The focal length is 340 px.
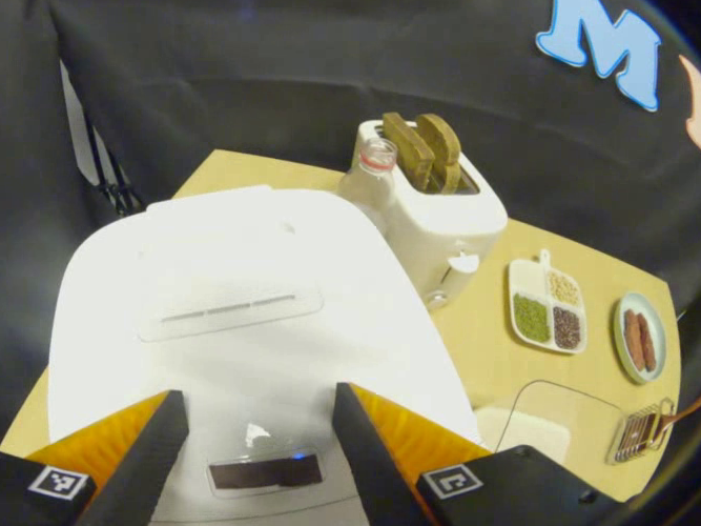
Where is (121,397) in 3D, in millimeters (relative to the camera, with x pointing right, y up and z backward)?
(-120, -87, -139)

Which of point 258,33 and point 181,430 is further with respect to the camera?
point 258,33

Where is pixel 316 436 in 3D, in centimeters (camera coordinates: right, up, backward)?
(-1.1, -10.0, -15.1)

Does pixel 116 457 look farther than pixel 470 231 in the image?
No

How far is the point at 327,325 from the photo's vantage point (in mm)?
194

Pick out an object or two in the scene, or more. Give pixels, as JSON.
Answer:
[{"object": "white rice cooker", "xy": [238, 315]}]

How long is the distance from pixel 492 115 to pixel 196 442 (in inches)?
27.26

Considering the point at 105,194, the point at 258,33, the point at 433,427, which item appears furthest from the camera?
the point at 105,194

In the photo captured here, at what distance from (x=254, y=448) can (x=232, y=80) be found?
633mm

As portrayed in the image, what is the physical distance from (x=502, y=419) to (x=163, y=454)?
0.383 metres

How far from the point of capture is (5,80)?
27.2 centimetres

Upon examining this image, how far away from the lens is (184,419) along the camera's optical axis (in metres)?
0.136

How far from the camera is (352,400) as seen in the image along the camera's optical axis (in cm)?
14.3

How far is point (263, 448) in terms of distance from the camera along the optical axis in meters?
0.142

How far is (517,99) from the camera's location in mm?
513

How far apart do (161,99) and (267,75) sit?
234mm

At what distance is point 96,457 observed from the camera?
2.72 inches

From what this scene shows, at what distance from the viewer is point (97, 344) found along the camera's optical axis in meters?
0.155
